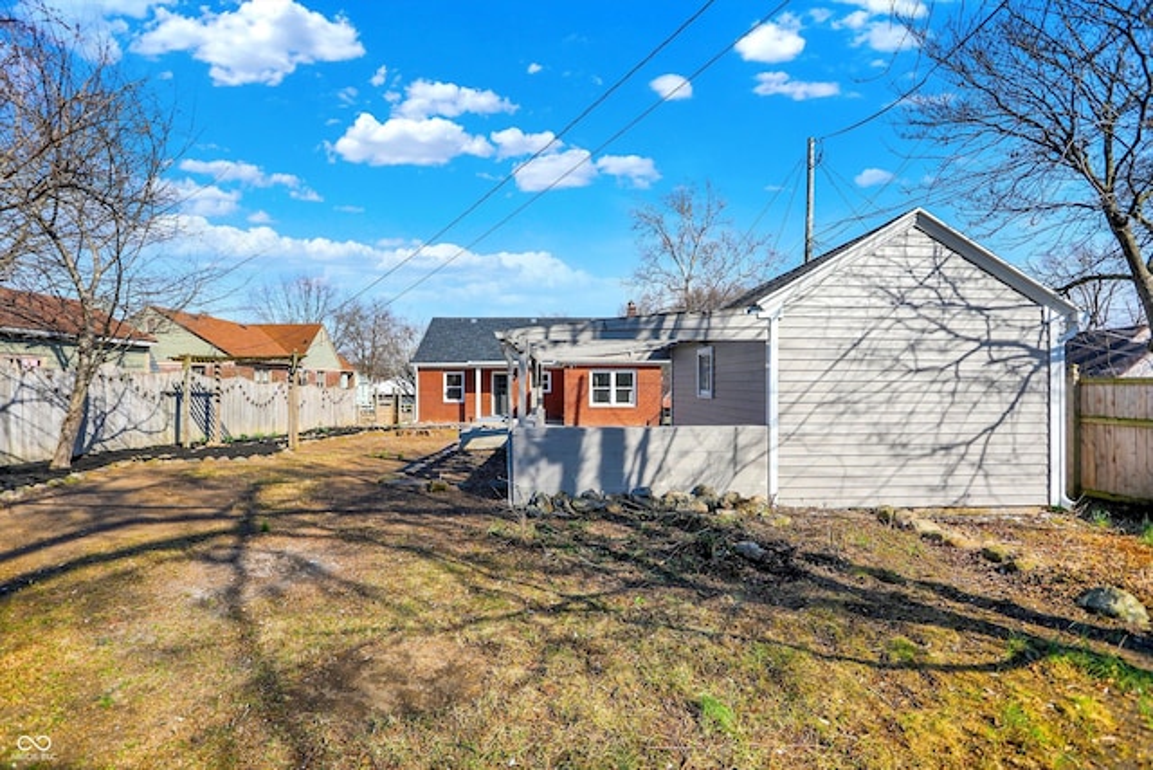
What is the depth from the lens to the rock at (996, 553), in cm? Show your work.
Opposite edges: (981, 548), (1013, 558)
Real size across the line of sight ≈ 34.4 cm
Size in pixels = sqrt((1013 - 981)^2 + (558 - 548)^2) = 34 px
Focal length ≈ 620 px
Depth = focal length * real size / size in pixels = 620 * 34.4 / 34 = 627.3 cm
